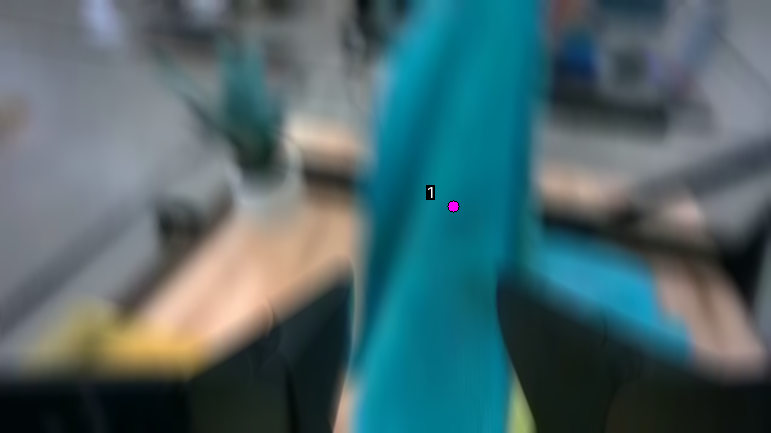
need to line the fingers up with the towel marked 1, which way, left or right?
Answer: right
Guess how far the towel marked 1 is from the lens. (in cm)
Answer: 13
